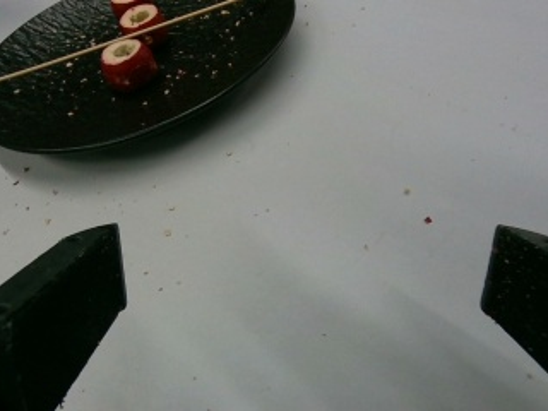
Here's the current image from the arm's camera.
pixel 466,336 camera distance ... 0.117 metres.
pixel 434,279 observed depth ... 0.130 metres.
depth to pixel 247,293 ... 0.139 metres.
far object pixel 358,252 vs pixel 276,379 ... Pixel 358,252.
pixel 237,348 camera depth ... 0.127 metres.
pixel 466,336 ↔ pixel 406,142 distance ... 0.087 metres.
